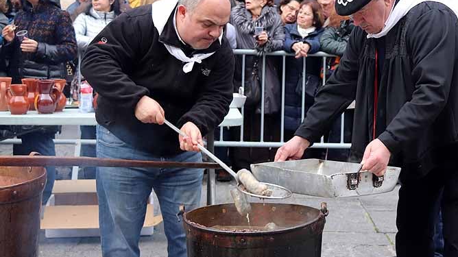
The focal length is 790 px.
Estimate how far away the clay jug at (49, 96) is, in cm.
525.4
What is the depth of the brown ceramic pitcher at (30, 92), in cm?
531.2
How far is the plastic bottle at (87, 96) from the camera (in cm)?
538.7
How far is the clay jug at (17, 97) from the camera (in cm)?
521.5
